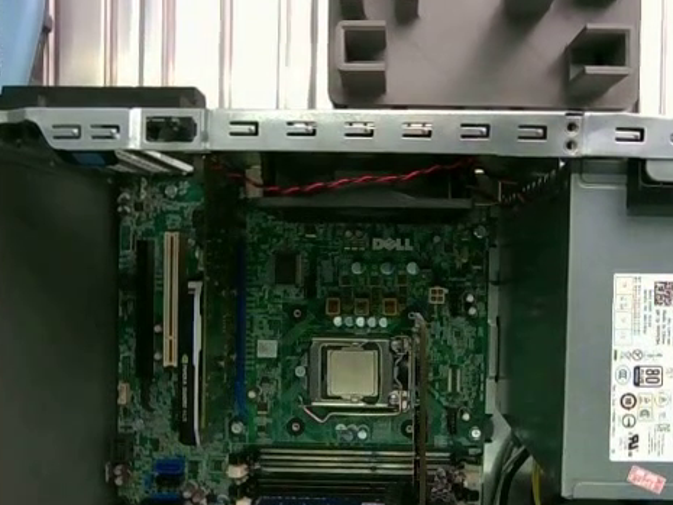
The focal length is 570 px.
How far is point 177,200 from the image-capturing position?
0.387 meters

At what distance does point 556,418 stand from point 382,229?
17.6cm

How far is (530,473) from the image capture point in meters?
0.366

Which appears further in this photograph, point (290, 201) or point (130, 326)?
point (130, 326)

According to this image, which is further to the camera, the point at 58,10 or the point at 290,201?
the point at 58,10

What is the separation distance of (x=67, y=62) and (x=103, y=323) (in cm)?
18.2

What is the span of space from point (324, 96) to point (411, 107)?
0.059 m

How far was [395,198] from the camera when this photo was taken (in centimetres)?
23.2

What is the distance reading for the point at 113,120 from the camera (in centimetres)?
22.8

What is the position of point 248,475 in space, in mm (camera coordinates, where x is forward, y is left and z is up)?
(367, 57, -144)

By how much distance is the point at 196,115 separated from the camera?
0.743 ft

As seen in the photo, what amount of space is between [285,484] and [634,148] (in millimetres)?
290

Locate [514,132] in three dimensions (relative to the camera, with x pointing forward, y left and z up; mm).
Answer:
(216, -68, 46)

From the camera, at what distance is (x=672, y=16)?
0.375 metres

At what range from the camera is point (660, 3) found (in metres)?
0.376

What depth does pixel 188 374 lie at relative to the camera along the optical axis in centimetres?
31.1

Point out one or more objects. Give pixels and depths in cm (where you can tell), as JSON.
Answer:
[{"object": "ram", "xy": [421, 391]}, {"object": "processor", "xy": [353, 372], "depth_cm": 36.9}]

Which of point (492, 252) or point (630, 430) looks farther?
point (492, 252)
